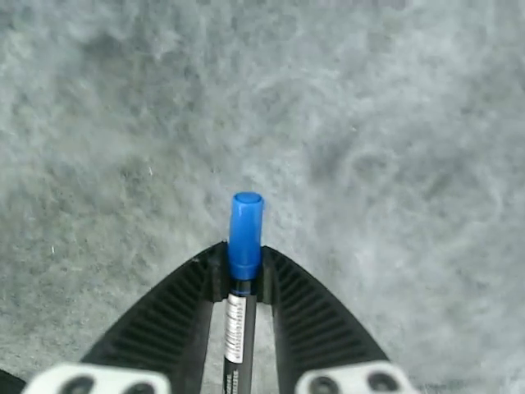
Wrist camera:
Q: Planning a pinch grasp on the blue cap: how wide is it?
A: 1.1 cm.
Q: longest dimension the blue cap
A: 3.0 cm.
